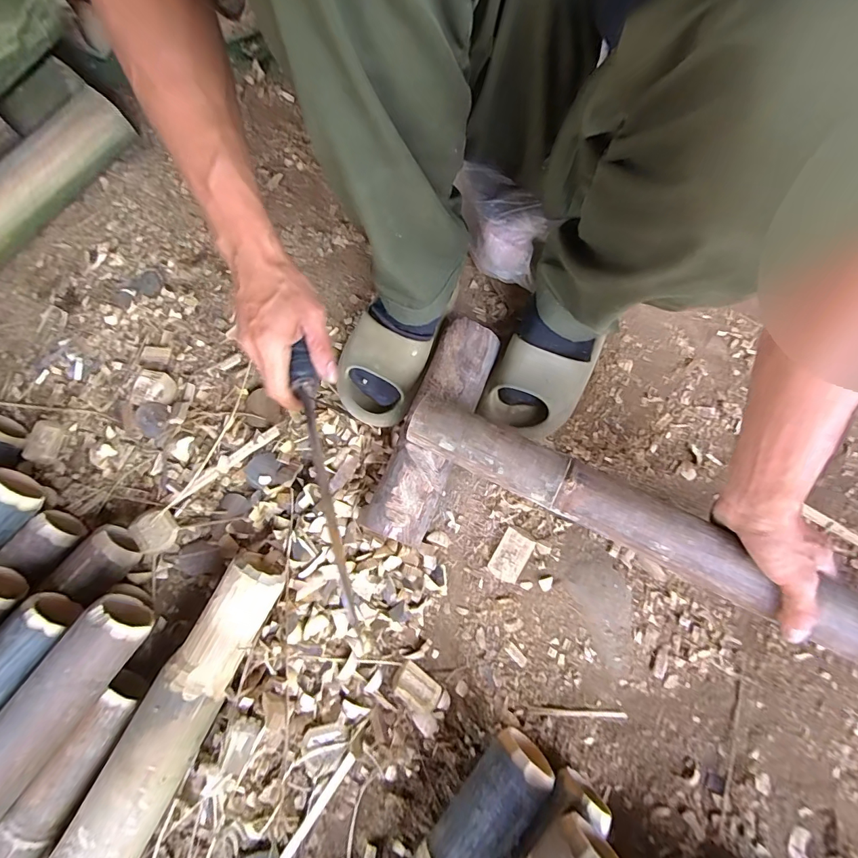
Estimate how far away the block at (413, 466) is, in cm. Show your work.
Edge pixels: (483, 325), (388, 539)
True size ≈ 28.1 cm
Size in the image = √((483 - 388)² + (539 - 325)²) = 234 px
Focal length ≈ 420 px
Depth = focal length · true size / size in the image = 420 · 28.1 / 234 = 50.4 cm
